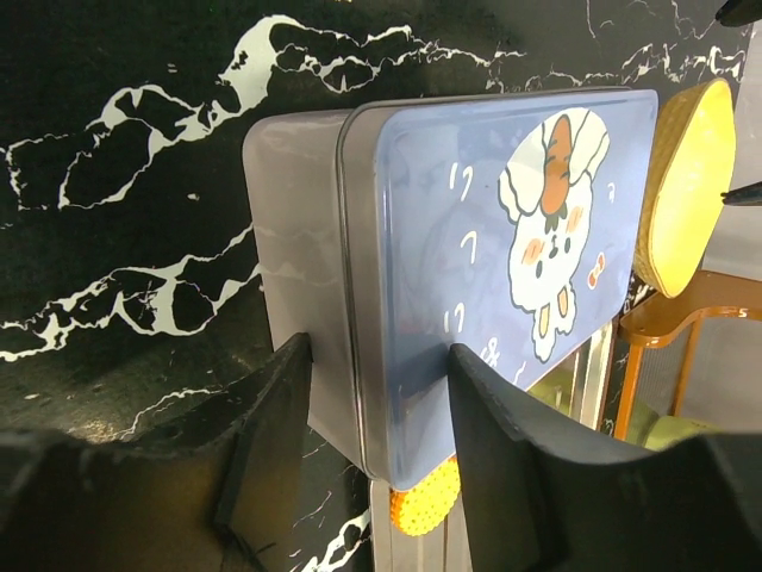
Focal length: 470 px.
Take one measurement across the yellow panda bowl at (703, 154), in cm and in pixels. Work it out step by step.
True size ≈ 15.4 cm
Edges: (669, 297), (705, 83)
Apparent size = √((705 - 669)² + (297 - 83)²) = 217 px
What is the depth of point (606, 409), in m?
0.414
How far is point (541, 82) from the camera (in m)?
0.243
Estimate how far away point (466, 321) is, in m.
0.150
